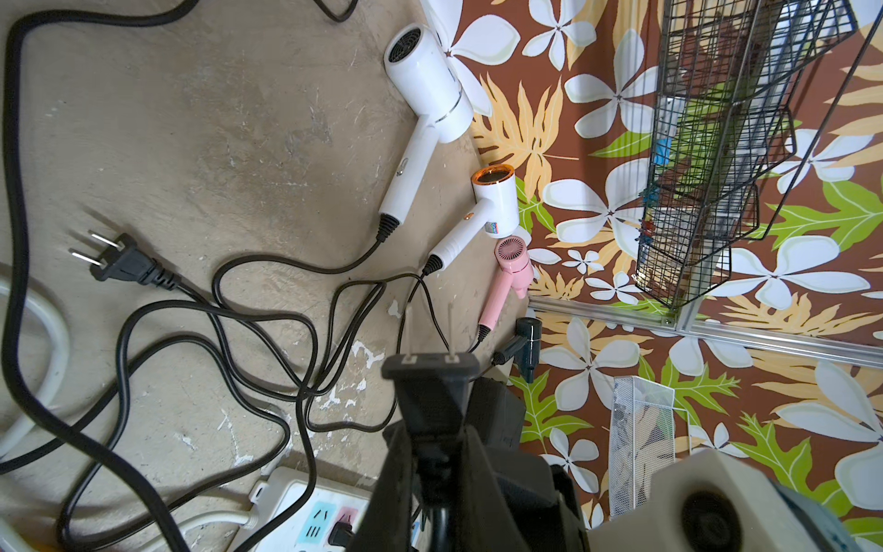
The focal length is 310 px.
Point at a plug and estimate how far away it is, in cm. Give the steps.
Position in the image: (124, 263)
Edge pixels: (122, 280), (128, 235)
Span in the image = sqrt((128 - 122)^2 + (280 - 235)^2) = 45 px
Physical span: about 2.7 cm
Depth = focal length * physical span / span in the image = 310 * 2.7 / 45 = 18.6 cm
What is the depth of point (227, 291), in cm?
24.9
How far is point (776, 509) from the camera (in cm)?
8.7
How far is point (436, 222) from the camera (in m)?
0.488
